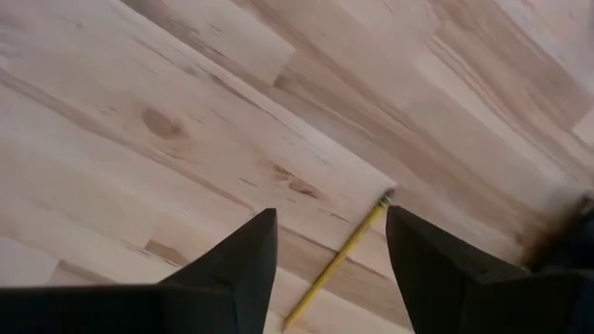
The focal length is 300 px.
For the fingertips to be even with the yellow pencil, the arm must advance 146 millimeters.
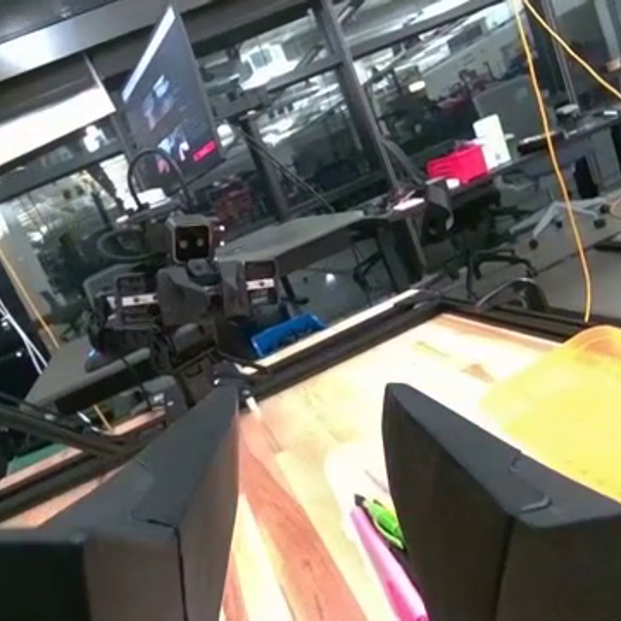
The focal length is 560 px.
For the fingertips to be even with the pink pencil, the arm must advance 176 millimeters.
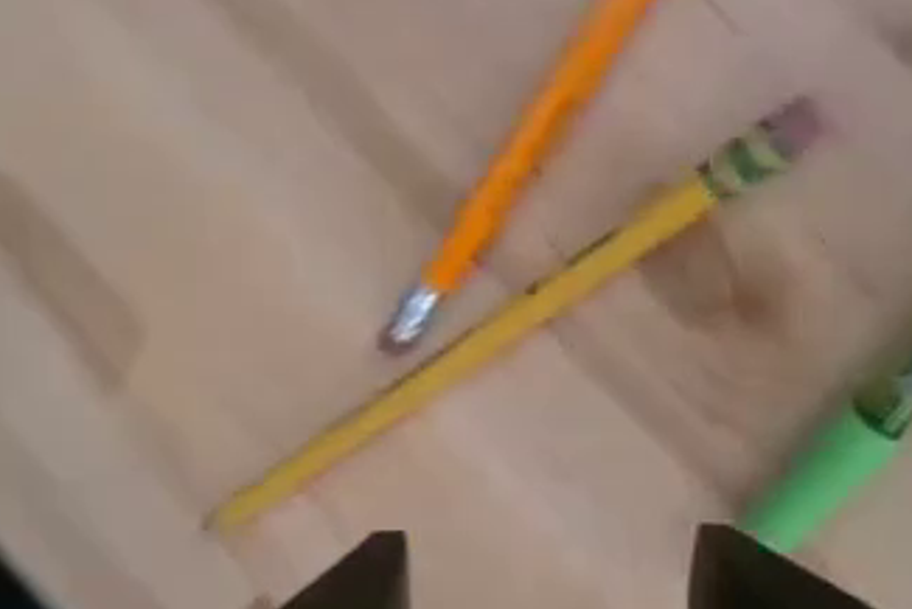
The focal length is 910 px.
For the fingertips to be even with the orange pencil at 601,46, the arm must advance 72 millimeters.
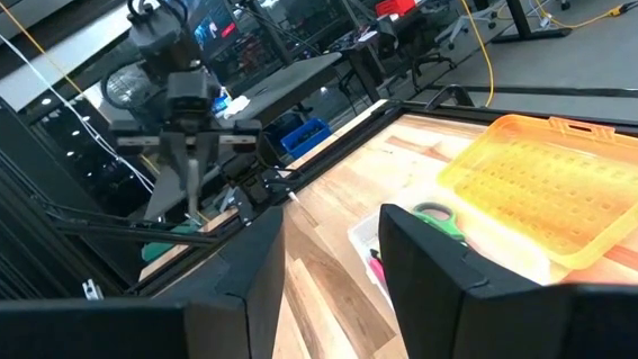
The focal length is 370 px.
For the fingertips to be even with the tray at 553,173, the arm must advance 266 millimeters.
